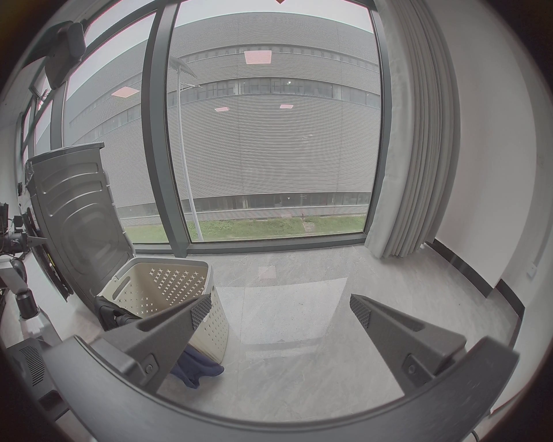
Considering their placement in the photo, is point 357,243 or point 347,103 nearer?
point 347,103

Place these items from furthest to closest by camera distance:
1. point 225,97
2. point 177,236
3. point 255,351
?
point 177,236 → point 225,97 → point 255,351

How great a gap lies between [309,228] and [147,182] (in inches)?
47.64

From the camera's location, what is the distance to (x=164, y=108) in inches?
25.24

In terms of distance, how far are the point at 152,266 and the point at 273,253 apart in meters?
0.748

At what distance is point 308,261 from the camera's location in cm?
97.2

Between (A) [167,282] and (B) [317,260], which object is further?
(B) [317,260]

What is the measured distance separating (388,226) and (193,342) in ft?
3.560

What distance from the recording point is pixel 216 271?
2.900 ft

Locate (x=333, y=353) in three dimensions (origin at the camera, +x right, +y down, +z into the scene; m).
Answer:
(0.223, 0.520, 0.446)

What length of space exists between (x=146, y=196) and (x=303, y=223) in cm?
116.4

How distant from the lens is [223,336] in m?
0.461

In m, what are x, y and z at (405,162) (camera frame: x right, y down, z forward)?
(0.710, -0.325, 0.636)

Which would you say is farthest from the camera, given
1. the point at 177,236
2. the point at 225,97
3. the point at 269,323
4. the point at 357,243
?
the point at 357,243

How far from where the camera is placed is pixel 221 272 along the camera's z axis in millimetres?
881

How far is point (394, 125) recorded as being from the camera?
63.1 centimetres

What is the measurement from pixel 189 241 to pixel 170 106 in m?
0.958

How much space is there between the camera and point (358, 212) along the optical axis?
1110 millimetres

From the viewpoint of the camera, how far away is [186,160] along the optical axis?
0.823 meters

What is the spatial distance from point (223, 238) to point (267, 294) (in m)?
0.558

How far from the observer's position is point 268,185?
954mm

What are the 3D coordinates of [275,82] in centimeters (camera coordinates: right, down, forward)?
(-0.9, -80.6, 68.1)

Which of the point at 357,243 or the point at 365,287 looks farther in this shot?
the point at 357,243
